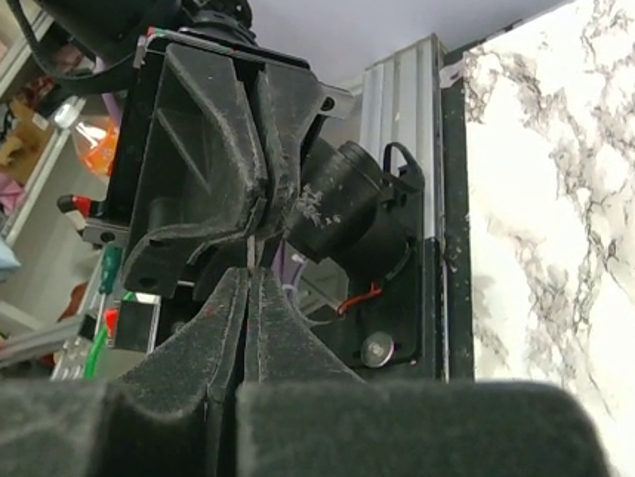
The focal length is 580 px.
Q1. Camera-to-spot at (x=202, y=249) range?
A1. ~0.201m.

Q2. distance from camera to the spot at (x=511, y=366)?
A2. ~0.406m.

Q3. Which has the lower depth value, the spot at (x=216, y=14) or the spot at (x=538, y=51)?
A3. The spot at (x=216, y=14).

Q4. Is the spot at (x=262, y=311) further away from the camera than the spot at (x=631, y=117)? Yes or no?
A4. No.

